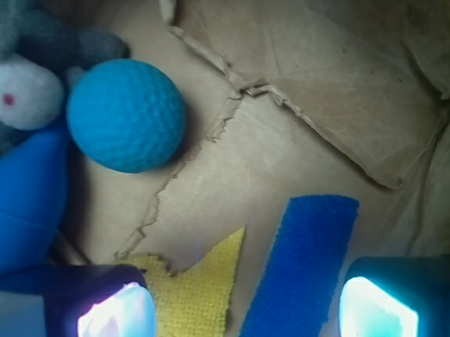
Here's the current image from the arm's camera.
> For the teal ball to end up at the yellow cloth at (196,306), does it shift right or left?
right
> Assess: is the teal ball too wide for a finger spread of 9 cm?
No
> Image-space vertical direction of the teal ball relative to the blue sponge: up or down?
up
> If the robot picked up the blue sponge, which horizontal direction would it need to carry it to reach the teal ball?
left
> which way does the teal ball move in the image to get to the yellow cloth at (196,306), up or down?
down
